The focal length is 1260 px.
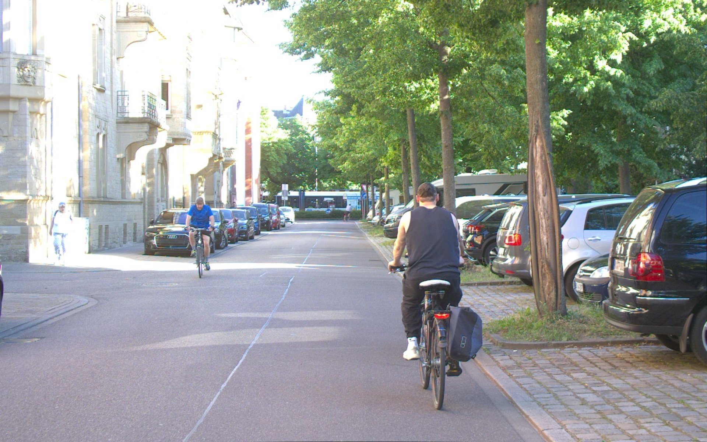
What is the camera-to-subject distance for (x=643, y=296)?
450 inches

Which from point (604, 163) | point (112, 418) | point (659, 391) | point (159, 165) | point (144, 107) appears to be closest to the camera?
point (112, 418)

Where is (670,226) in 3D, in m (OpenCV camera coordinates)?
(2.88, 0.09, 11.40)

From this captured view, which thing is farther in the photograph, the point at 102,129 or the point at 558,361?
the point at 102,129

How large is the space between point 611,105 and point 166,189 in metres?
25.0

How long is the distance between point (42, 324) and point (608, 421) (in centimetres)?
992

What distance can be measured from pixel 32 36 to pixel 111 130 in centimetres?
827

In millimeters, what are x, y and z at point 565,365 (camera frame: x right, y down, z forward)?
(2066, 1428, 12184)

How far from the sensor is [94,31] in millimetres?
39335

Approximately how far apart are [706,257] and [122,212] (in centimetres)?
3361

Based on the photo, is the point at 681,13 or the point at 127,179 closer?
the point at 681,13

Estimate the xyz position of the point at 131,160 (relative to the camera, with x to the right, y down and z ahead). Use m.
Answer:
(-7.82, -2.01, 44.98)

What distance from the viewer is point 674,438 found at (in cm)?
832

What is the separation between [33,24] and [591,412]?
86.7 feet

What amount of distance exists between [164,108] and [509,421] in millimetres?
37801

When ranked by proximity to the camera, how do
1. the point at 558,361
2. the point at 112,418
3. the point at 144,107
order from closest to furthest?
the point at 112,418 < the point at 558,361 < the point at 144,107

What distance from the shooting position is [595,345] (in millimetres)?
13282

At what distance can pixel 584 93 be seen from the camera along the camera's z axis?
107ft

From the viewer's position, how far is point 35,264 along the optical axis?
104ft

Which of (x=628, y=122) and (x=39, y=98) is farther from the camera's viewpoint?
(x=628, y=122)

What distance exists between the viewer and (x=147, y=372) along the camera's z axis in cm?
1167

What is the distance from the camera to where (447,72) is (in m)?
27.8

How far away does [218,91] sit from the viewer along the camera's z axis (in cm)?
6559
